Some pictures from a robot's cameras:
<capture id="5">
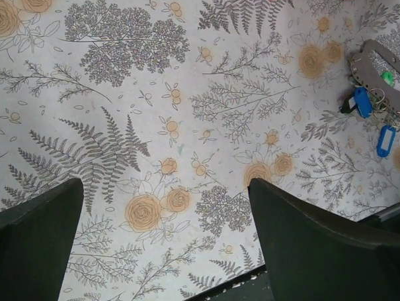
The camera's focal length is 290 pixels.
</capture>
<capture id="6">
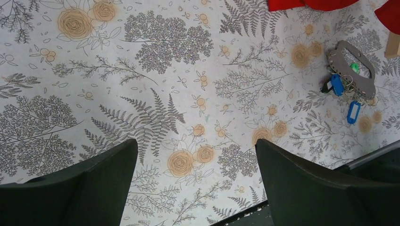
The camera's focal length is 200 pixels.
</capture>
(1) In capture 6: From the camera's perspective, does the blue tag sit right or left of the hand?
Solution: right
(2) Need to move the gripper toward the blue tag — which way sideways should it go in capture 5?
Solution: right
